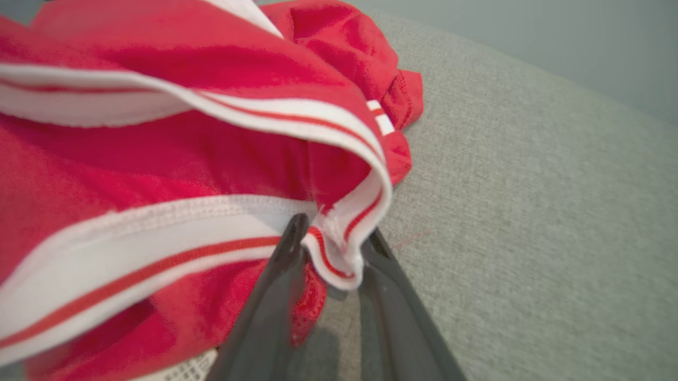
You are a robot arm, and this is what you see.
- Need depth of the point at <437, 59> from the camera. (Unit: millimeters) Number only.
= 162
- Need depth of the point at <567, 105> from the camera. (Unit: millimeters) Number only.
= 156
- Need depth of the grey fabric-covered desk at <529, 211> from the camera. (Unit: millimeters) Number only.
= 106
